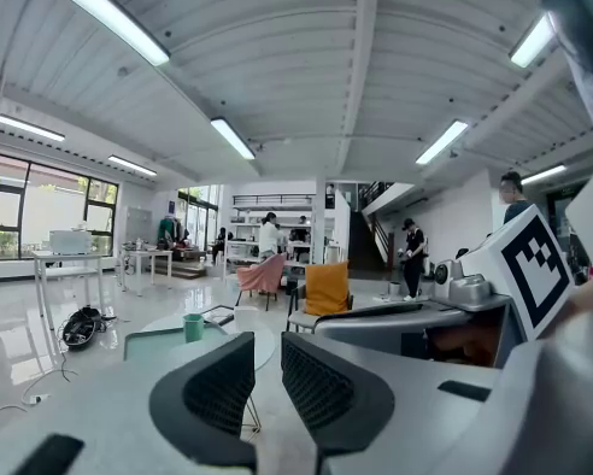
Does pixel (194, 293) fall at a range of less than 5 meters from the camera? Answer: Yes
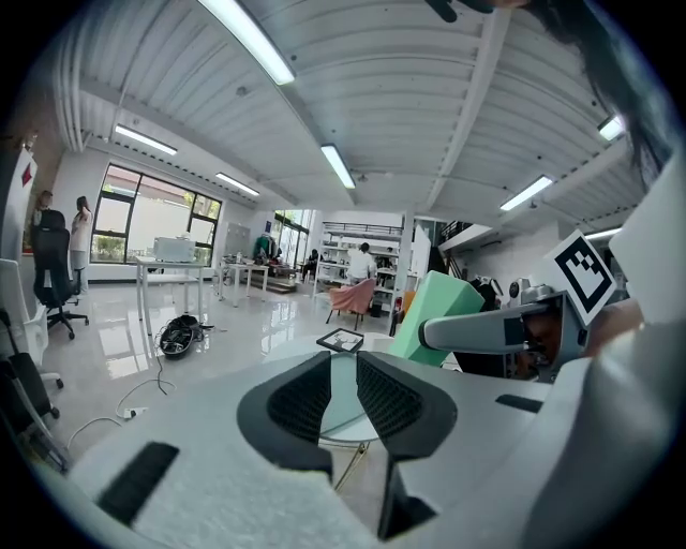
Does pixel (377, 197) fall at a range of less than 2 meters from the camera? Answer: No
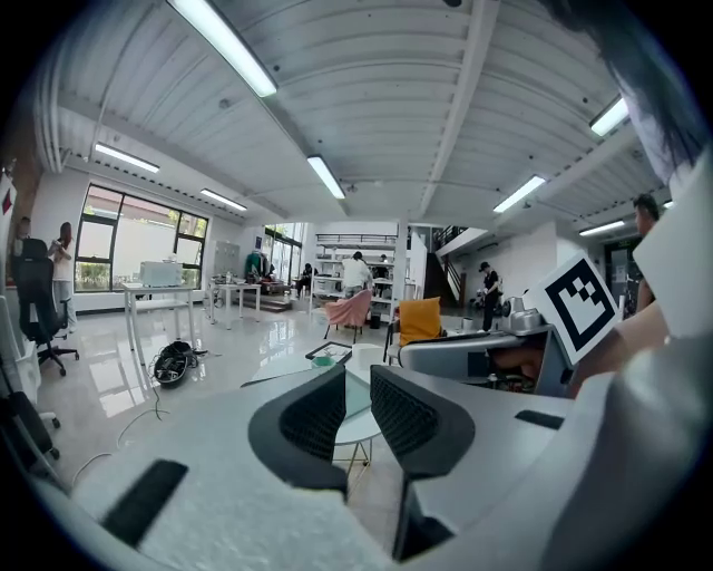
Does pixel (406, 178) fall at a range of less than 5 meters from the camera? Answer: Yes
